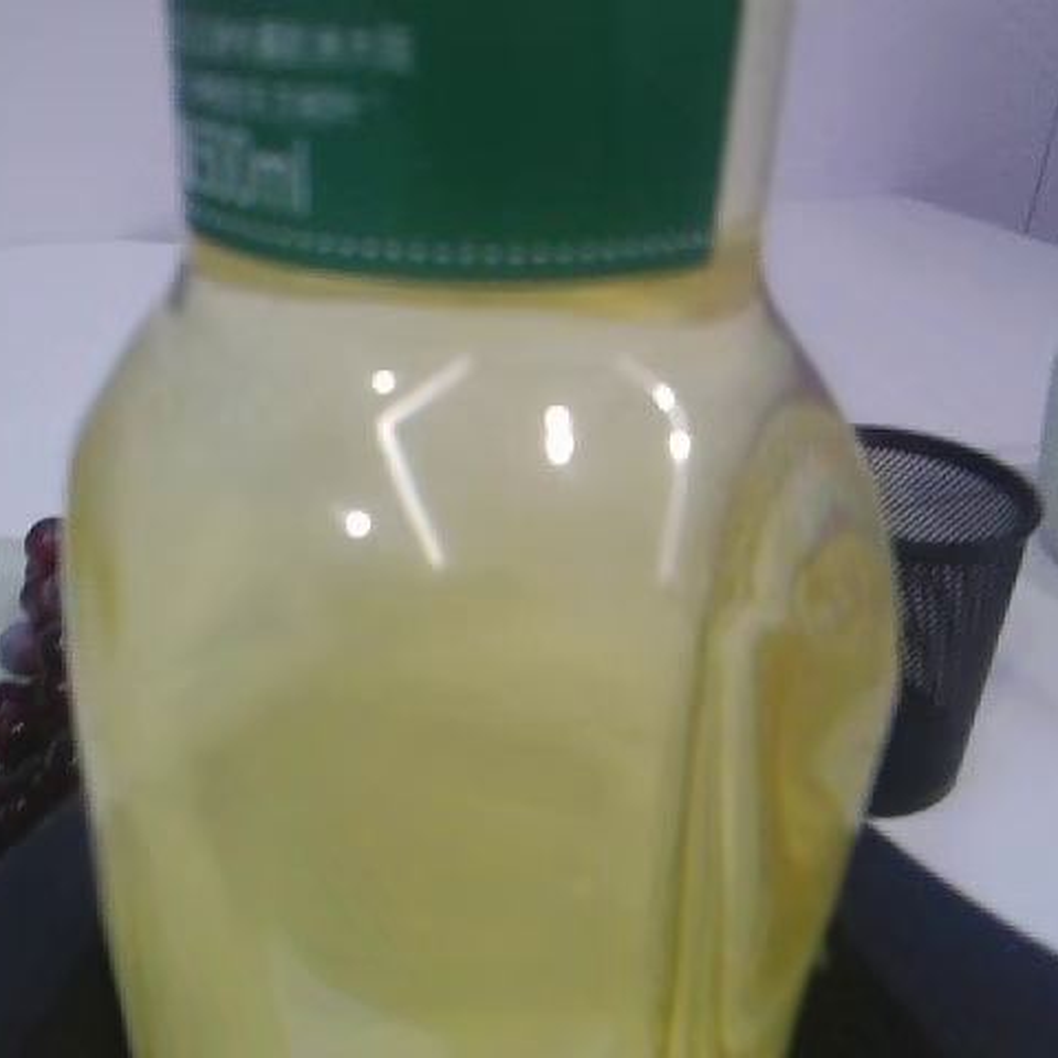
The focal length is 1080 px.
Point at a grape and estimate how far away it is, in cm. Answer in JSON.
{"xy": [18, 649], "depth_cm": 33.4}
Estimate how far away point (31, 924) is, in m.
0.08
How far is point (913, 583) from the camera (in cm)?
31.2
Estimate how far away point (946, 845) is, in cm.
32.2
